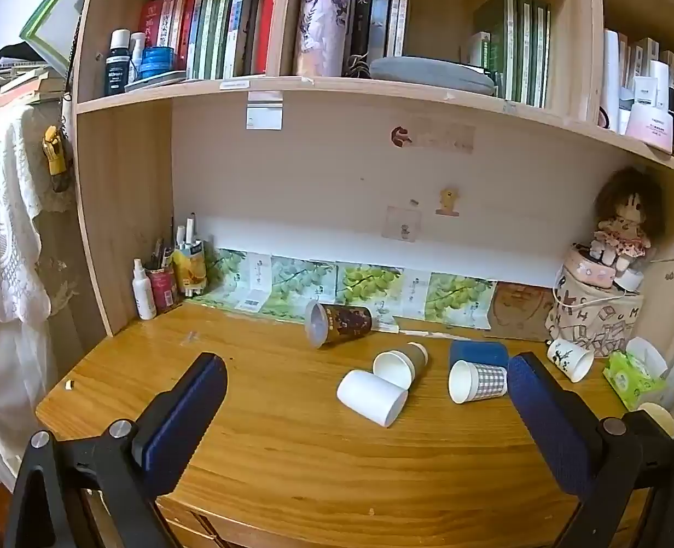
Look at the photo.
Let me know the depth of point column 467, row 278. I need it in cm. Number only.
70.9
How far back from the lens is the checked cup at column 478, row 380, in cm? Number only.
47.2
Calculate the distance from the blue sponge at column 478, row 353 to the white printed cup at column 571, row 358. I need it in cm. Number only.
20.3
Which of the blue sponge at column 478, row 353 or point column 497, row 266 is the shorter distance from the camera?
blue sponge at column 478, row 353
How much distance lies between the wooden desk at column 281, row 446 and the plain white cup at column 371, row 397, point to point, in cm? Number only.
14.7
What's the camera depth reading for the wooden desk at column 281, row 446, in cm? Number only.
41.9
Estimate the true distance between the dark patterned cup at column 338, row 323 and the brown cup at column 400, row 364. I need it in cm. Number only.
14.5
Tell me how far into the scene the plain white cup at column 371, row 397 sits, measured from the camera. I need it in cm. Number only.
45.8
